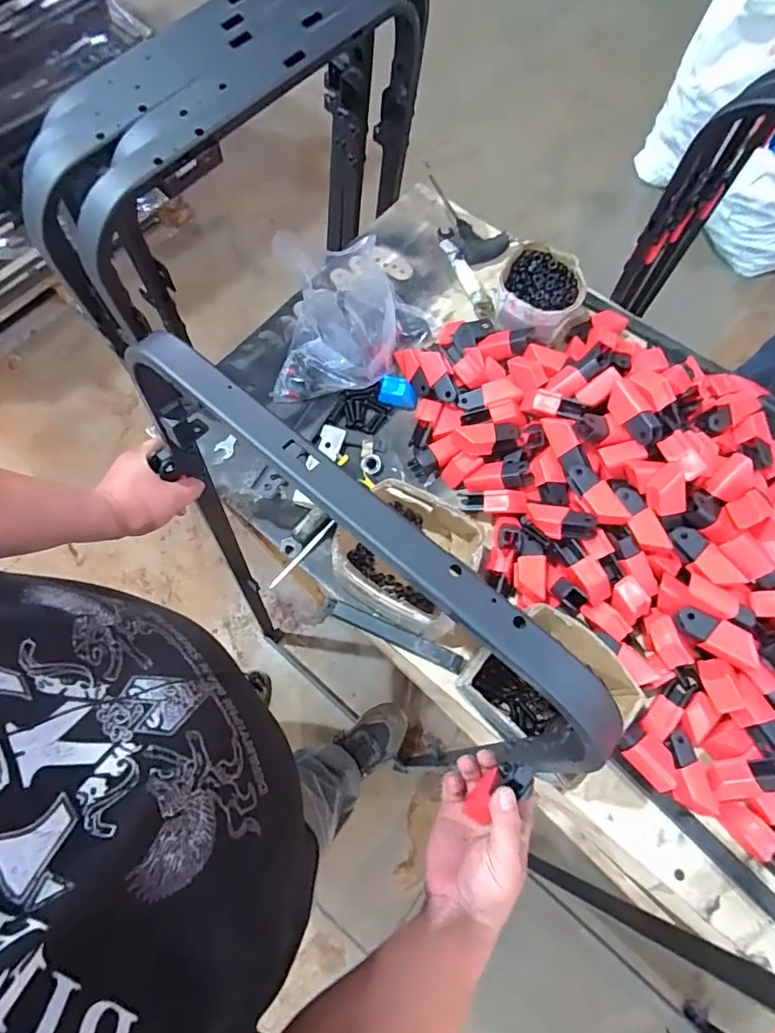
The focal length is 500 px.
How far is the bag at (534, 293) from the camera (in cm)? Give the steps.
Opposite edges: (567, 253), (539, 340)
Physical size: about 13.3 cm
Apparent size = sqrt((567 - 539)^2 + (340 - 253)^2) = 91 px
Depth = focal length * physical size / apparent size = 500 * 13.3 / 91 = 73.1 cm
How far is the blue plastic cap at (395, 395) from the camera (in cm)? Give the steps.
Opposite edges: (377, 397), (417, 397)
Physical size: about 5.6 cm
Apparent size = 417 - 377 = 40 px
Depth = focal length * physical size / apparent size = 500 * 5.6 / 40 = 70.0 cm
